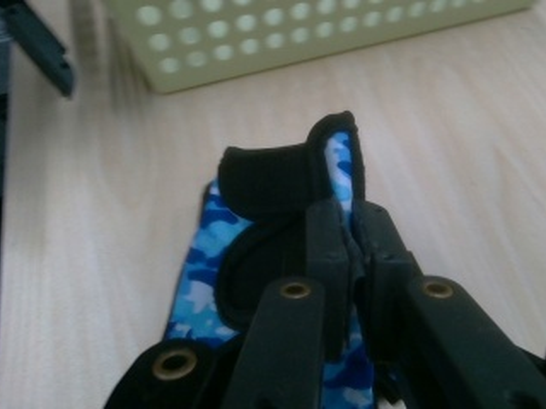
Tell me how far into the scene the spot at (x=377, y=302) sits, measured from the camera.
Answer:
73 mm
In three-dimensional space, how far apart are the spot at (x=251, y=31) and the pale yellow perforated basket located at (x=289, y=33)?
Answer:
22 mm
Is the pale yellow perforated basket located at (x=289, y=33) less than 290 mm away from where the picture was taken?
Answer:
yep
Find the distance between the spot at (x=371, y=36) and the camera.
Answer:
225 mm
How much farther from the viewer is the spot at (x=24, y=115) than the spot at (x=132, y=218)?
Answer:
34 mm
